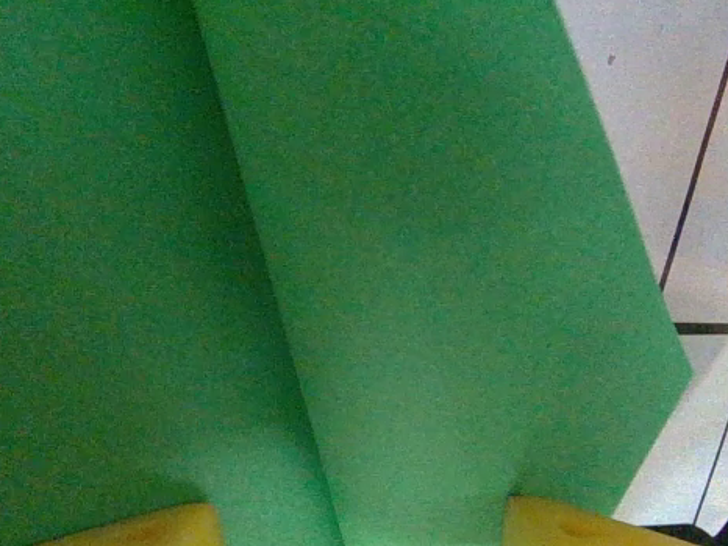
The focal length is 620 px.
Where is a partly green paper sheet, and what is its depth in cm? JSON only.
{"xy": [486, 350], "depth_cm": 8.4}
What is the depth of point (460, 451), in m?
0.091
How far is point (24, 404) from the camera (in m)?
0.067
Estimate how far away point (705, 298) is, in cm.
17.2
